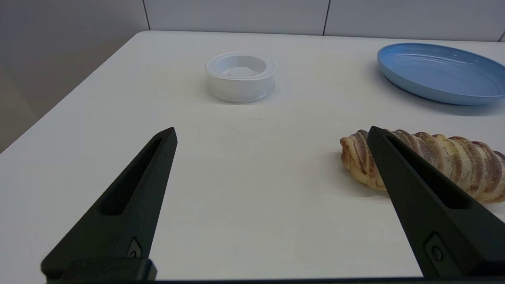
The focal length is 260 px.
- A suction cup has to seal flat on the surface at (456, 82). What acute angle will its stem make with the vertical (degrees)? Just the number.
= 2
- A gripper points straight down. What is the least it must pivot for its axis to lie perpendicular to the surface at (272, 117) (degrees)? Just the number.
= 0
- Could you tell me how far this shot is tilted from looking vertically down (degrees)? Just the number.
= 49
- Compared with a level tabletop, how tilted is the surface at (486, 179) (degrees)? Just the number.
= 58
